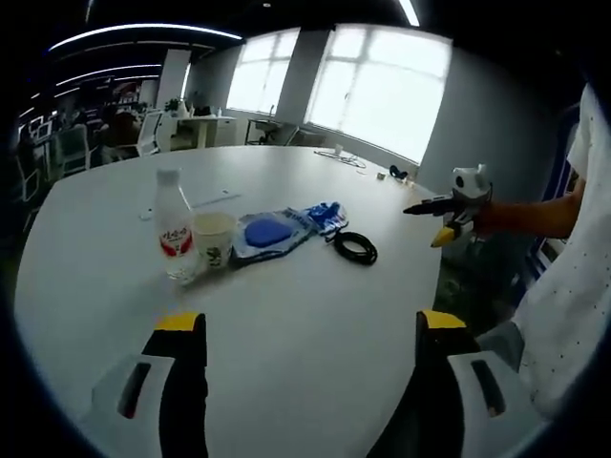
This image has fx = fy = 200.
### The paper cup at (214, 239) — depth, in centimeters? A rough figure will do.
The depth is 26 centimeters.

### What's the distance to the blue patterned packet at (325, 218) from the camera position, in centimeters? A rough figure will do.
The depth is 53 centimeters.

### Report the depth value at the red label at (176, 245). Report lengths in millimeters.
Looks like 215 millimeters.

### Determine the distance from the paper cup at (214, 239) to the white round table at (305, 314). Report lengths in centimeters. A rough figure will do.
roughly 17 centimeters

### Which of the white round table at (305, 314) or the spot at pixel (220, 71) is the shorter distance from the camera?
Should be the white round table at (305, 314).

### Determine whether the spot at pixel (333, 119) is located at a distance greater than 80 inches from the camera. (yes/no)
yes

